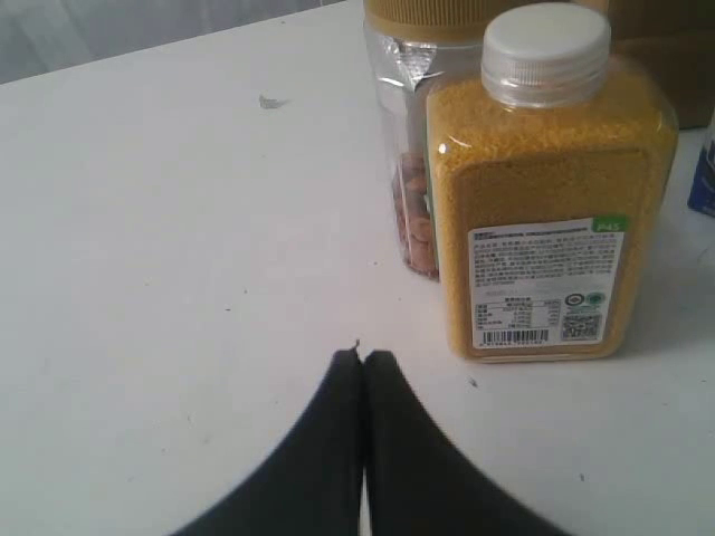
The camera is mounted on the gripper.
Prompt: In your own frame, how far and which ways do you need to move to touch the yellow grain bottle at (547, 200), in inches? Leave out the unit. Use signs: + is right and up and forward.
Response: (2.6, 0.7, 3.5)

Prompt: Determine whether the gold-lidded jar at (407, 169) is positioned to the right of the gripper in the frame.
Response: yes

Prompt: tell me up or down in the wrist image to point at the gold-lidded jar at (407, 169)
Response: up

